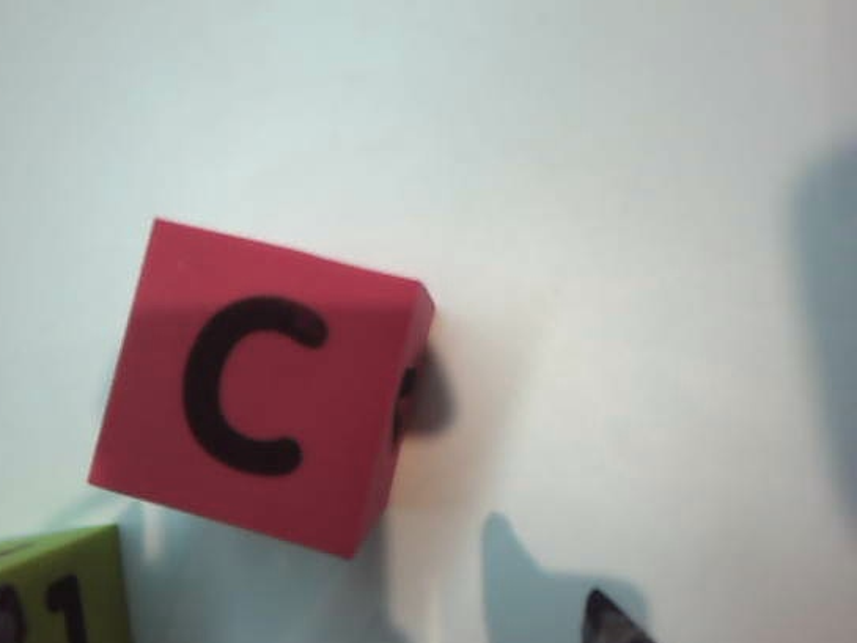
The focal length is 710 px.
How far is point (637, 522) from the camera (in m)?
0.162
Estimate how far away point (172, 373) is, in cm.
12.8
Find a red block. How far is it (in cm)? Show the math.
Position in the image: (261, 398)
Opposite edges: (229, 522), (297, 252)
Apparent size = sqrt((297 - 229)^2 + (522 - 252)^2) = 278 px
Real size ≈ 4.9 cm
Depth = focal length * real size / apparent size = 710 * 4.9 / 278 = 12.5 cm
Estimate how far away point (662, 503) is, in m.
0.161
